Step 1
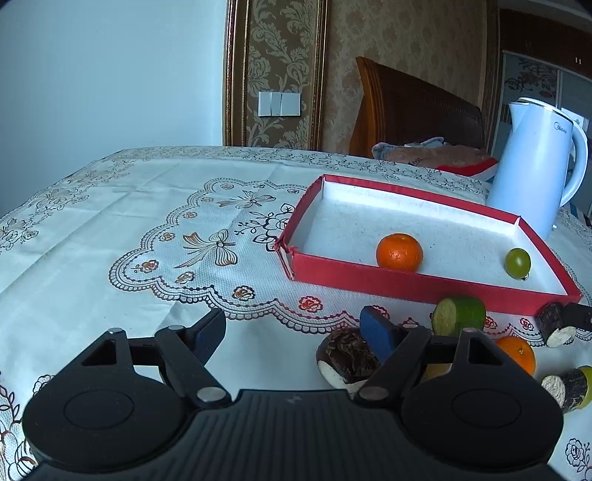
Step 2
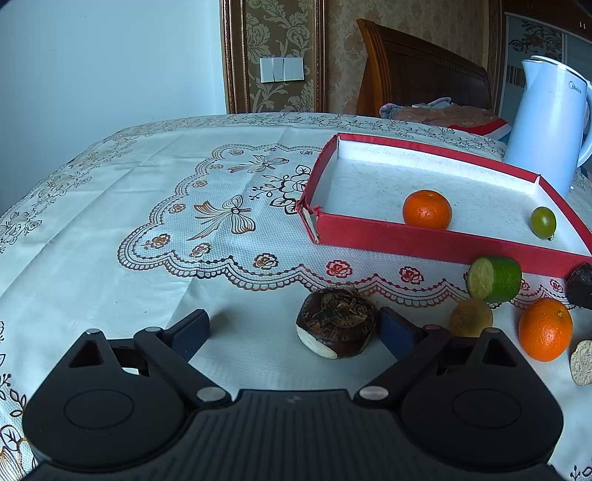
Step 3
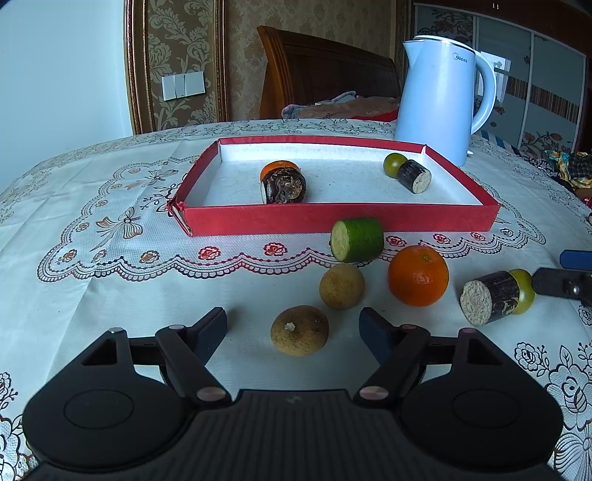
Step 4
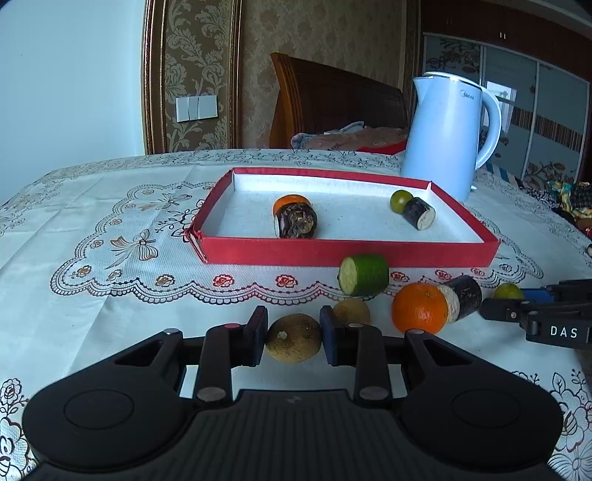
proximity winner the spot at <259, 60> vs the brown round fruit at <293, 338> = the brown round fruit at <293, 338>
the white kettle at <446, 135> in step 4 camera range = 40.5 centimetres
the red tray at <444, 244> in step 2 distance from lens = 17.8 centimetres
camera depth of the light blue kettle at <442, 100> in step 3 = 37.1 centimetres
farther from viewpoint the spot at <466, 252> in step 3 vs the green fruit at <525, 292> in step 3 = the spot at <466, 252> in step 3
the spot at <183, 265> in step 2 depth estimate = 19.6 centimetres
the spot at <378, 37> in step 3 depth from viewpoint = 182.8 centimetres
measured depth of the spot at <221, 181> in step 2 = 30.5 centimetres
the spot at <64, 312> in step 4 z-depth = 16.9 centimetres
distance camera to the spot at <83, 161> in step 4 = 69.5 centimetres
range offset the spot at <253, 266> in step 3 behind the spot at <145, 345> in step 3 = 12.0 centimetres
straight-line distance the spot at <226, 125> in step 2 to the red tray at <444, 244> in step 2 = 48.6 centimetres
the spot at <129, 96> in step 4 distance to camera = 68.9 centimetres
